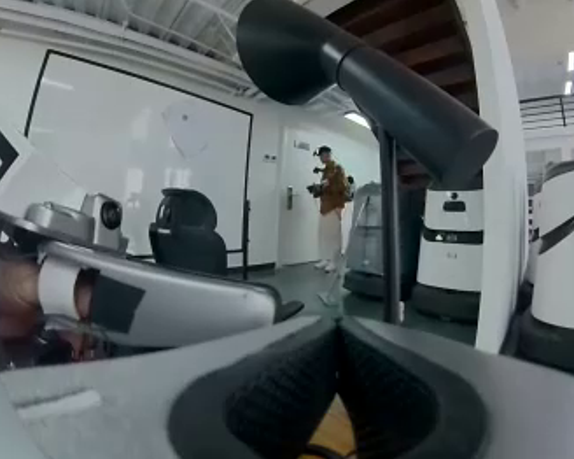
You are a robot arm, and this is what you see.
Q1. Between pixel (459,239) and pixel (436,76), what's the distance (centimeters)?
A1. 144.2

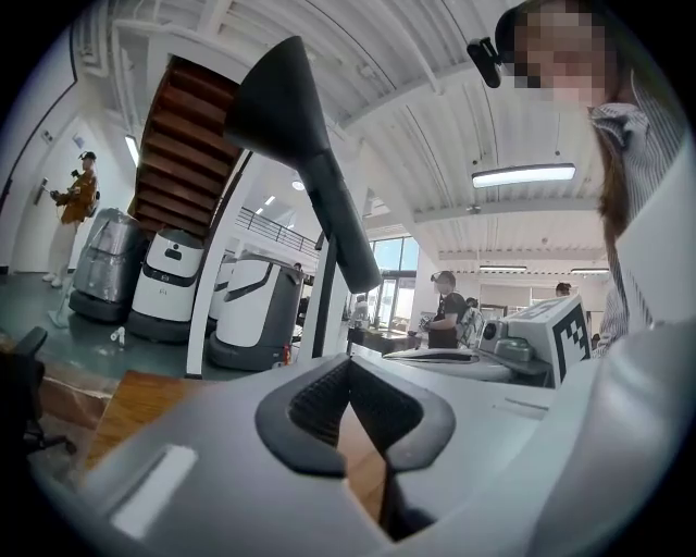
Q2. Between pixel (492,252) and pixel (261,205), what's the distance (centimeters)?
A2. 799.8

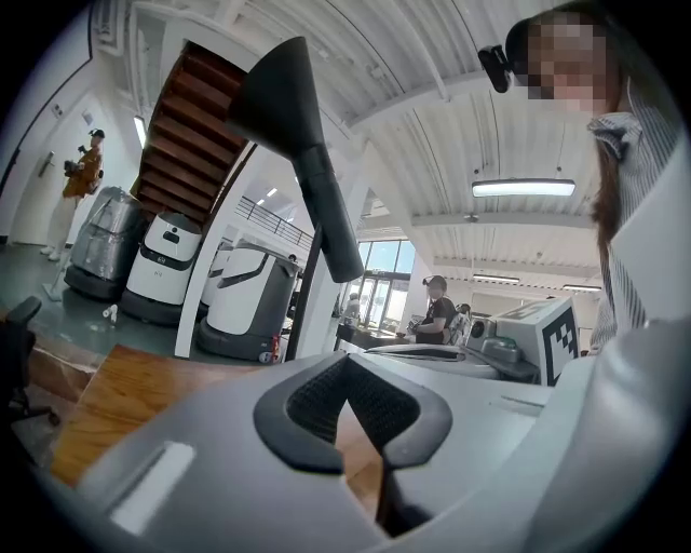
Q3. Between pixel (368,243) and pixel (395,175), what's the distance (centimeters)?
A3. 675.4

